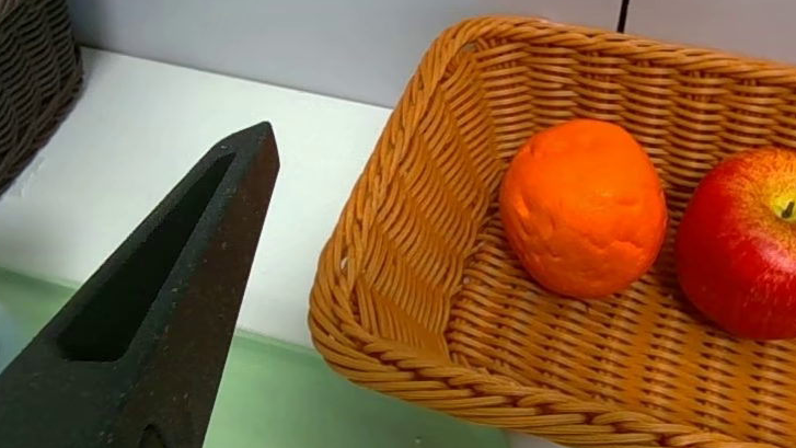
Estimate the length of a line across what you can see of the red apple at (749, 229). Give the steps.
True size ≈ 7.8 cm
Endpoints: (724, 160), (789, 338)
Size in the image = √((789 - 724)² + (338 - 160)²) = 189 px
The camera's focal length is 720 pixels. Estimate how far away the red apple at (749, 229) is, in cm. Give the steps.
Depth = focal length × true size / size in the image = 720 × 7.8 / 189 = 29.7 cm
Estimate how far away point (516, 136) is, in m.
0.377
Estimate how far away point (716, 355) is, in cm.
31.9
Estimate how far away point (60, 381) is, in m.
0.074
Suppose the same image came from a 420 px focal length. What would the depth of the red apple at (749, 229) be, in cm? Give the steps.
Depth = focal length × true size / size in the image = 420 × 7.8 / 189 = 17.3 cm
